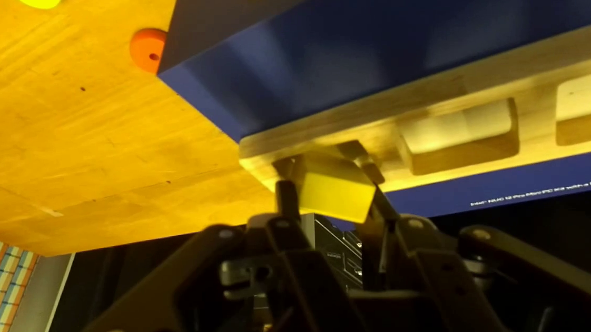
is the small bright yellow block @ 336,189 thinner than 0.02 m across
no

